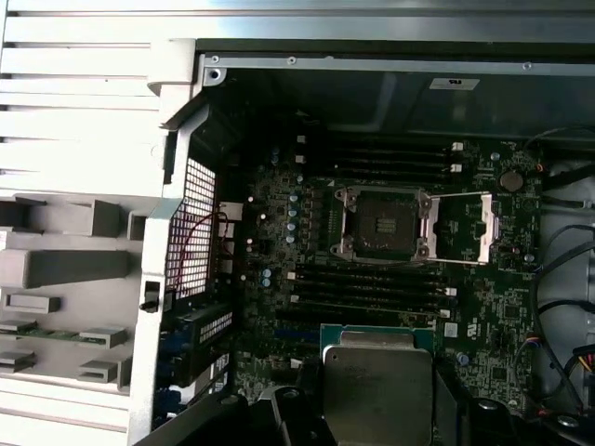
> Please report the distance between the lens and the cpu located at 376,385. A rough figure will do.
approximately 14 centimeters
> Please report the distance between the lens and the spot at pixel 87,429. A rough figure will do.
approximately 40 centimeters
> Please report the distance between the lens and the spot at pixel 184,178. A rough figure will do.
approximately 25 centimeters
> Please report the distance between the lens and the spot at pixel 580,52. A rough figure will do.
approximately 21 centimeters
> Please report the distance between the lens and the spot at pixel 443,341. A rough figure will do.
approximately 35 centimeters
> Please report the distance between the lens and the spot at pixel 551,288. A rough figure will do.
approximately 35 centimeters
